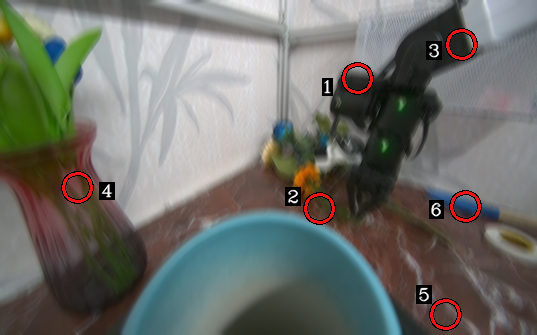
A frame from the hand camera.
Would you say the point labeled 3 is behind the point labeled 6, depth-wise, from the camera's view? no
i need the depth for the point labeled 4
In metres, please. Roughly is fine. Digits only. 0.21
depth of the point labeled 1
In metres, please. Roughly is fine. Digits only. 0.29
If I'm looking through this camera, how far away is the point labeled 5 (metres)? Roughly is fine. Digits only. 0.25
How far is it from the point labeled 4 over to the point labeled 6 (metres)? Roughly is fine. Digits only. 0.70
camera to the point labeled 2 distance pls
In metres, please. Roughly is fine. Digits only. 0.43
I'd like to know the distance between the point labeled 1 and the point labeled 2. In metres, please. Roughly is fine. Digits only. 0.26
